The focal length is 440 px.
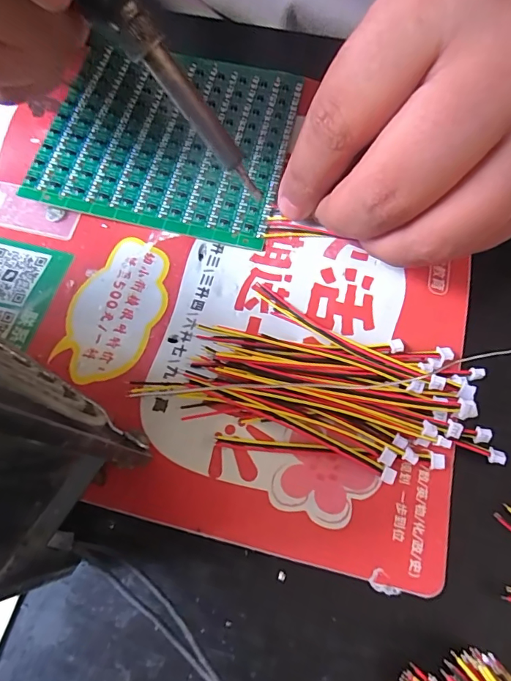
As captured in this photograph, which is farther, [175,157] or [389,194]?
[175,157]

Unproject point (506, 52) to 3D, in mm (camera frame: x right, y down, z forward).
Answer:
(58, -66, 102)

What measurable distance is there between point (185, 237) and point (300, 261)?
0.152ft

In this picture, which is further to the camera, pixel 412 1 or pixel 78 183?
pixel 78 183

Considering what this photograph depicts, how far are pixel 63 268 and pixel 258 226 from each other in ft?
0.255

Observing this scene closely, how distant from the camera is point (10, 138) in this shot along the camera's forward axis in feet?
0.625

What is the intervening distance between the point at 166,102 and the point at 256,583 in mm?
194

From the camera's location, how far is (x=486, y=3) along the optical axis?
10.1 centimetres

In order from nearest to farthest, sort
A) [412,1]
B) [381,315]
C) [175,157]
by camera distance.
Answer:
[412,1]
[381,315]
[175,157]

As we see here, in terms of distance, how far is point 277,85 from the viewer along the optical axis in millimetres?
203

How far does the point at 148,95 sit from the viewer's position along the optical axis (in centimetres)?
19.9

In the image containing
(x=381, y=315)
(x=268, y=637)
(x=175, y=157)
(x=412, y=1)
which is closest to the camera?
(x=412, y=1)

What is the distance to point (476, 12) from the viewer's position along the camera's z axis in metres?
0.102

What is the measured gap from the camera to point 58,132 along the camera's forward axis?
188 mm

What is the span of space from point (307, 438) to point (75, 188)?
13.5cm

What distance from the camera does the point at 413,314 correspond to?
162mm

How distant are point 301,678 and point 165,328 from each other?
11.5cm

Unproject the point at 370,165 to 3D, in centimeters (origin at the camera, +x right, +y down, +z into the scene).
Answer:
(3.3, -5.0, 12.6)

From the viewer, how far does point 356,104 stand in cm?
12.2

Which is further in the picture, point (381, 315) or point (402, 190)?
point (381, 315)

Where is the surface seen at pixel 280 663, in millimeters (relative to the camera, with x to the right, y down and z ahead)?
(7, 92, 126)

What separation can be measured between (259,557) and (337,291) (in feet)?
0.312

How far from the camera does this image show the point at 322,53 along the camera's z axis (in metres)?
0.203
